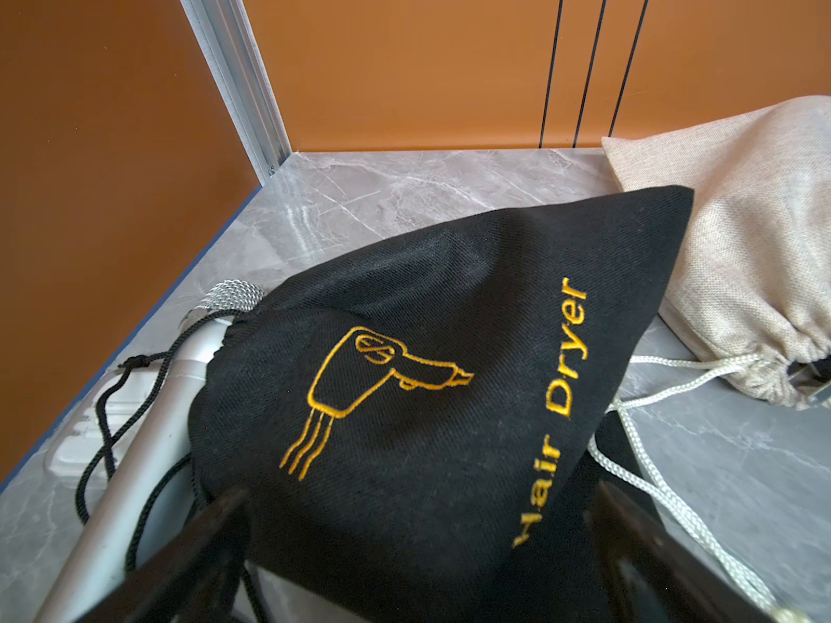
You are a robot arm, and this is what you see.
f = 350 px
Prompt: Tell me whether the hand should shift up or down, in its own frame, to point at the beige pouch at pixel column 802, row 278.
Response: up

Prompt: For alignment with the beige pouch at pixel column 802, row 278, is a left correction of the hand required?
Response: no

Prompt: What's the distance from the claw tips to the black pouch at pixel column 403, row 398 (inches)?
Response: 1.3in

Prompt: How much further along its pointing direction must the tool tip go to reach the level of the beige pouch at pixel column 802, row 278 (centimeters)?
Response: 8.2cm

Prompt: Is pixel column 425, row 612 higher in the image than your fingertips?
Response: no

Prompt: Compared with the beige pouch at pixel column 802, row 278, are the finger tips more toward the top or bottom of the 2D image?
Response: bottom

